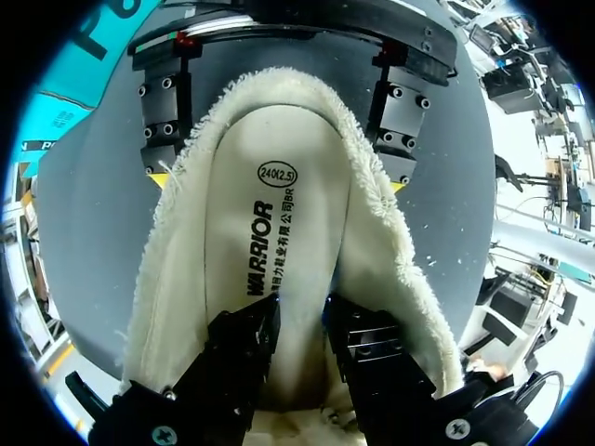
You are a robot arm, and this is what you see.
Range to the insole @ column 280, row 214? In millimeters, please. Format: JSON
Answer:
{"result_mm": 89}
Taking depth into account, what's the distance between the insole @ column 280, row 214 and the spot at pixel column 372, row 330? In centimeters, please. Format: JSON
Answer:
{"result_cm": 6.4}
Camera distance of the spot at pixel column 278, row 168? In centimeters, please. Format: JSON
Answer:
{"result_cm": 8.3}
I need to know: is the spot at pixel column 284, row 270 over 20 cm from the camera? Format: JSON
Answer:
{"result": false}
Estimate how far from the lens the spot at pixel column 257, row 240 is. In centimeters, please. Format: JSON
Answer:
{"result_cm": 9.4}
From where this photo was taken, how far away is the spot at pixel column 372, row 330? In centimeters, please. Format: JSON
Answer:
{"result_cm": 6.5}
